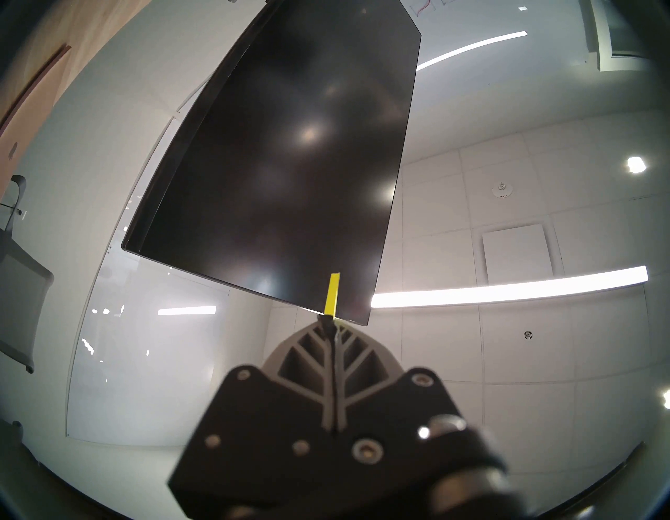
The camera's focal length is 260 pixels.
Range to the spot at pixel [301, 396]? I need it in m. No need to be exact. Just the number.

0.06

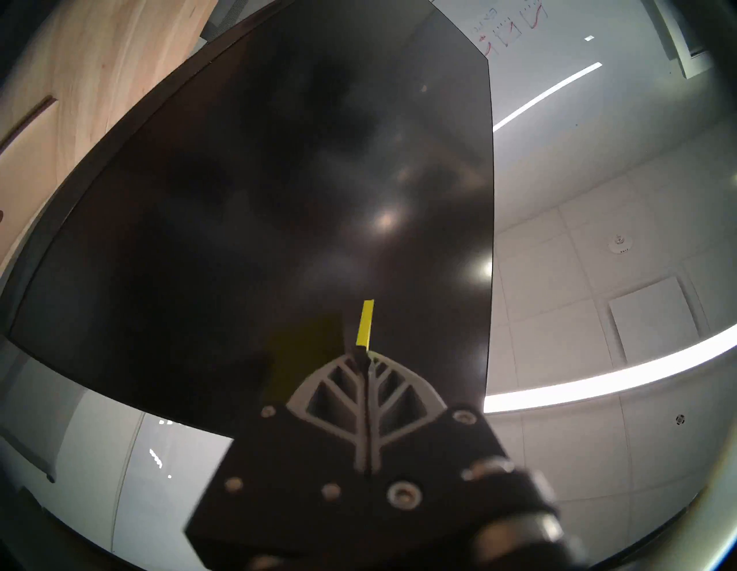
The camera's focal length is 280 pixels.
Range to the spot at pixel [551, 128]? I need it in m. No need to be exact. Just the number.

1.70

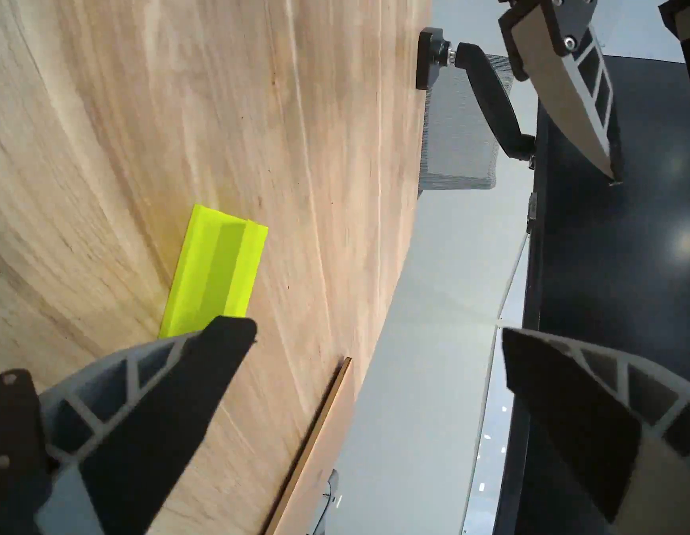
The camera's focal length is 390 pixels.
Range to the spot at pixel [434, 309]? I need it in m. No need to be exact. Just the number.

2.98

